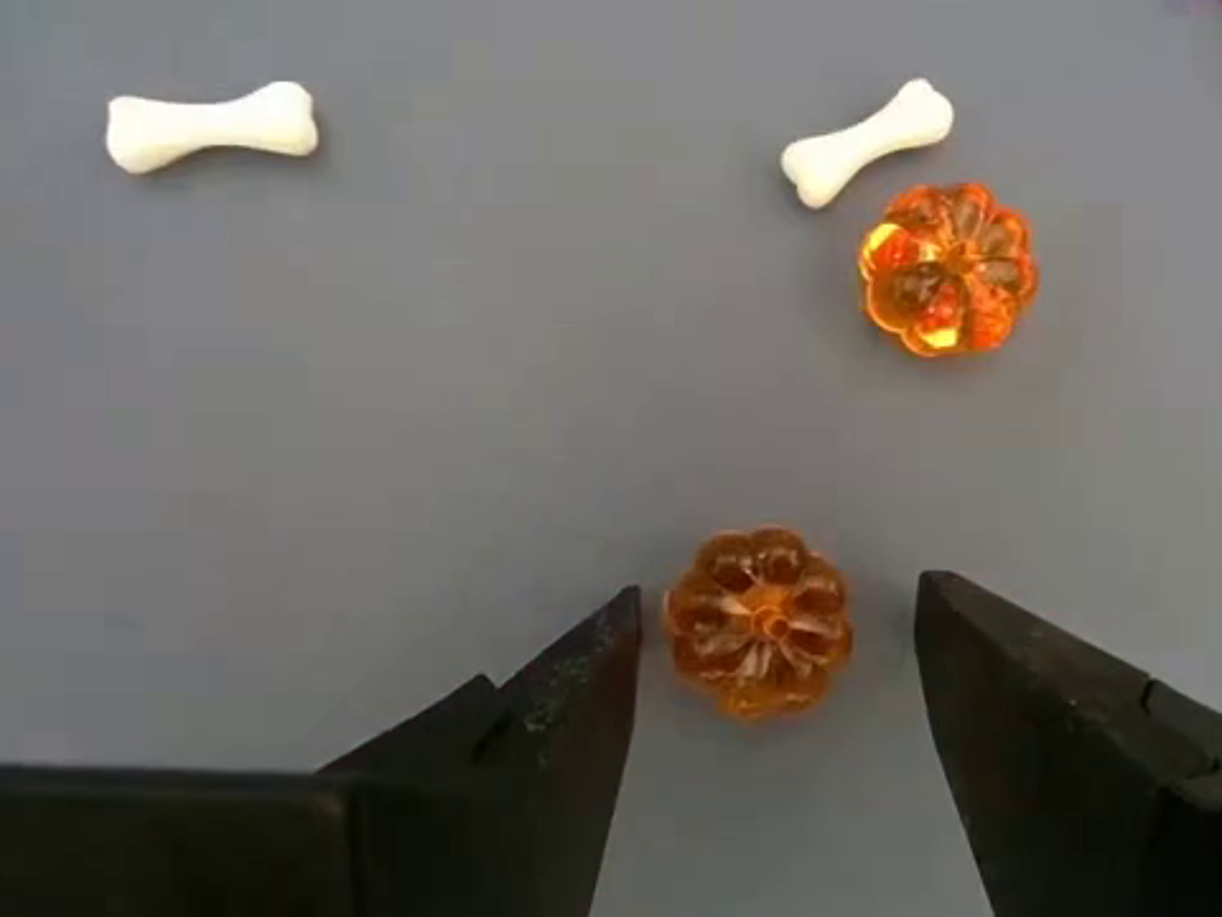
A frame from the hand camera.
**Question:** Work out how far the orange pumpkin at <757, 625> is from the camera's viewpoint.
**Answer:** roughly 3.9 inches

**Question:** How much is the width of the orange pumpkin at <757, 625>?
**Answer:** roughly 0.9 inches

